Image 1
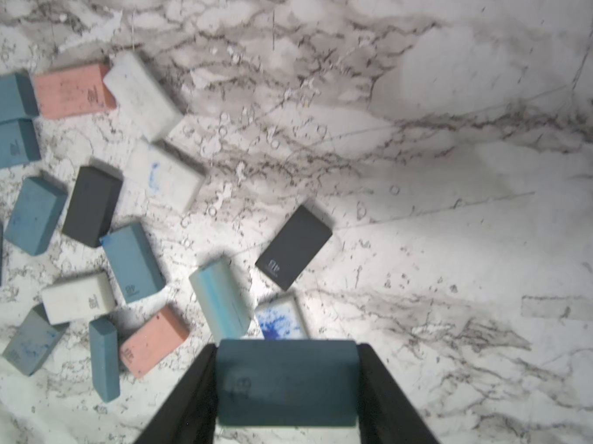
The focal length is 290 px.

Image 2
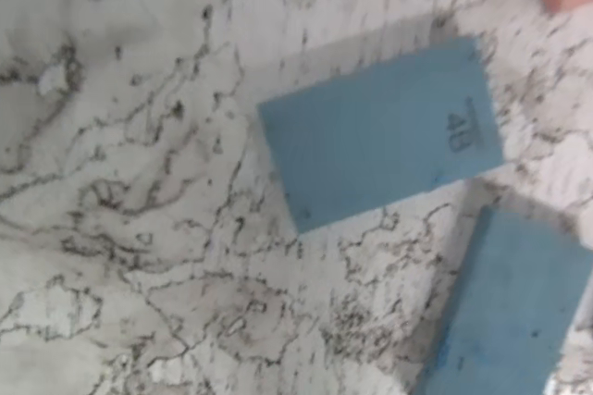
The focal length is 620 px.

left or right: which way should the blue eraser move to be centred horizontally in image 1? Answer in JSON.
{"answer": "right"}
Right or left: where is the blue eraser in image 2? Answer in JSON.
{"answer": "right"}
